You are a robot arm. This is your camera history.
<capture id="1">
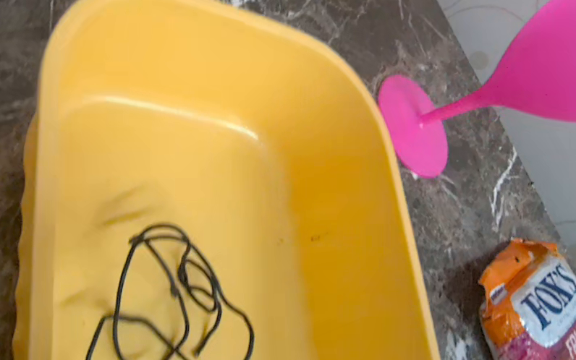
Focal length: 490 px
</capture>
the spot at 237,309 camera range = 22.9 centimeters.
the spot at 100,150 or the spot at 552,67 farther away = The spot at 552,67.
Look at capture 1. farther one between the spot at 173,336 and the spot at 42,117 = The spot at 173,336.
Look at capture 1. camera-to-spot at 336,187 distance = 24.8 centimeters.
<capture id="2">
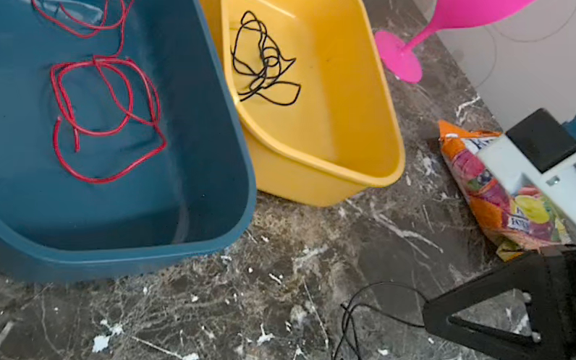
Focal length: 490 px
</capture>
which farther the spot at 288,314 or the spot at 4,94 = The spot at 288,314.
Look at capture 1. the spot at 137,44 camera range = 18.3 centimeters.
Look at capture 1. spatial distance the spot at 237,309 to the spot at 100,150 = 9.3 centimeters.
